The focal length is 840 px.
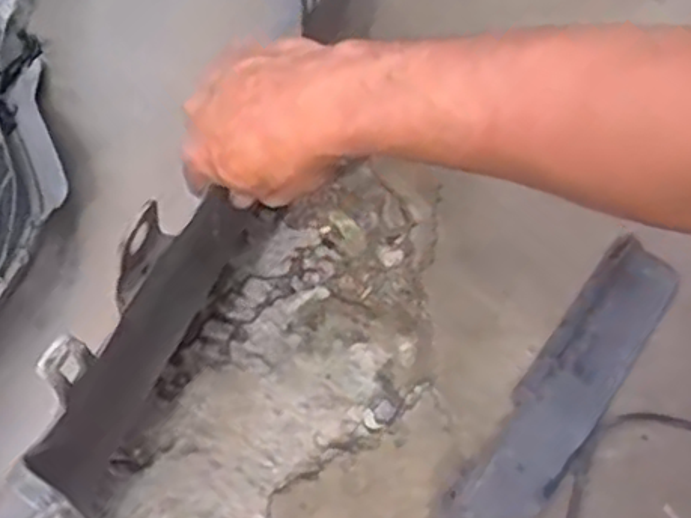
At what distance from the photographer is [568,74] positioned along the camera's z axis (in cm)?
34.3

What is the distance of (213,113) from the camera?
44.8 cm

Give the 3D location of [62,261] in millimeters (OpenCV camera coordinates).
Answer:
(-255, 2, 761)

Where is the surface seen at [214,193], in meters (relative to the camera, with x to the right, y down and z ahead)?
(-0.075, -0.037, 0.479)

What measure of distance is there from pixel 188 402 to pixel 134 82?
0.325 metres

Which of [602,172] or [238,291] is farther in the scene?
[238,291]

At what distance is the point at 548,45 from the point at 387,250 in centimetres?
51.6

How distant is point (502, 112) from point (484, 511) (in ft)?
1.398

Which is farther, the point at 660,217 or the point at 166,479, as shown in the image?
the point at 166,479

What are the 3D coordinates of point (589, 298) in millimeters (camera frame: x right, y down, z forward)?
(230, 37, 789)

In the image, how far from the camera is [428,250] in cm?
83.5

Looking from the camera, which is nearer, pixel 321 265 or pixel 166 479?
pixel 166 479

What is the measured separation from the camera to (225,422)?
749 mm

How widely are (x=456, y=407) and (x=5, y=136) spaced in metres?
0.460

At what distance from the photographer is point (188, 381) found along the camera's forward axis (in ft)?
2.519

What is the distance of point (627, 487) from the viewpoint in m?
0.702

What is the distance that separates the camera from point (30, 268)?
0.724 meters

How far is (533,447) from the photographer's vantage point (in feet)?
2.329

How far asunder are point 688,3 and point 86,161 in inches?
31.04

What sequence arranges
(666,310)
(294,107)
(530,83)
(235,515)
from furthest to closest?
1. (666,310)
2. (235,515)
3. (294,107)
4. (530,83)

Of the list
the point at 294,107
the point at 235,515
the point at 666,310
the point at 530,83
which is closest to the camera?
the point at 530,83

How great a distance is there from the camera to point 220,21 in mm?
834

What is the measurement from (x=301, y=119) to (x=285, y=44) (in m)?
0.064
